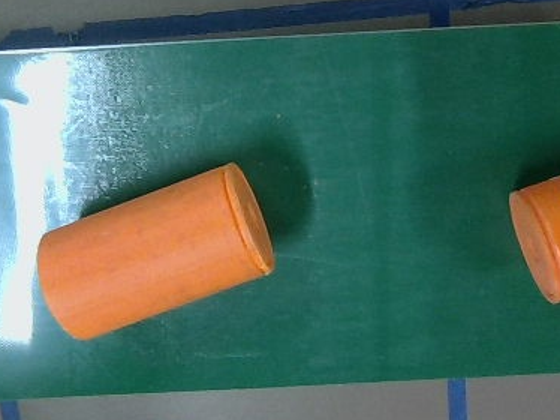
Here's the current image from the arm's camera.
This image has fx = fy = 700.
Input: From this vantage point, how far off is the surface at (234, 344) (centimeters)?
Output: 31 cm.
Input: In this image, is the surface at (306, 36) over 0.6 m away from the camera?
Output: No.
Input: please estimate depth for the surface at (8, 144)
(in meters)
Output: 0.29 m.
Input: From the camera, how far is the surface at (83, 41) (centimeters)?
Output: 35 cm.
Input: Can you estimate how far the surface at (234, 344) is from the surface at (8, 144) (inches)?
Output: 5 in.
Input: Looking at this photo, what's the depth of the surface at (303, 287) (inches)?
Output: 12 in.
